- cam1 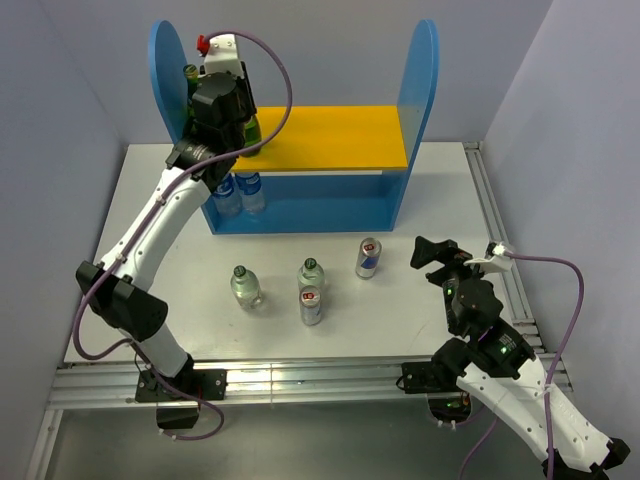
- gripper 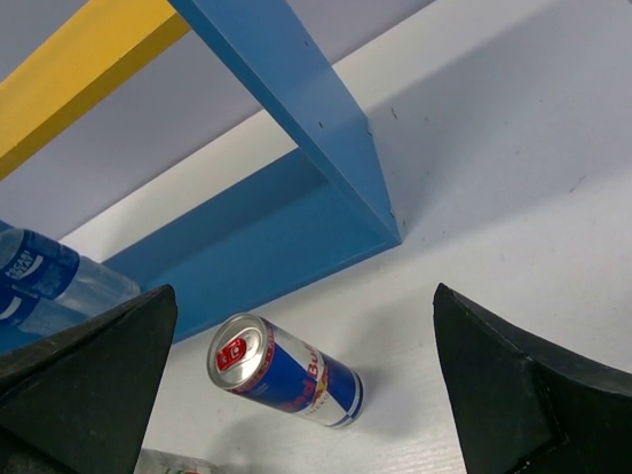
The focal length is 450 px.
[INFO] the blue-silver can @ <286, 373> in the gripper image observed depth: 29.5 cm
